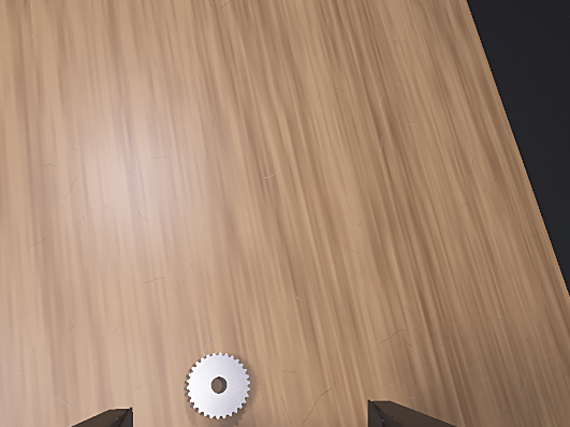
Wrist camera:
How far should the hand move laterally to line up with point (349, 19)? It's 7.1 centimeters to the right.
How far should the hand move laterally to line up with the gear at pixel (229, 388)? It's 1.0 centimeters to the left.
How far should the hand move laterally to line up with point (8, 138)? It's 12.4 centimeters to the left.
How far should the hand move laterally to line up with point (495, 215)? It's 16.6 centimeters to the right.
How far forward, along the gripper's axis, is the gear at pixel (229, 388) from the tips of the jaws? Approx. 7.4 centimeters.
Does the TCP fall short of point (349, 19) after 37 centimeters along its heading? No
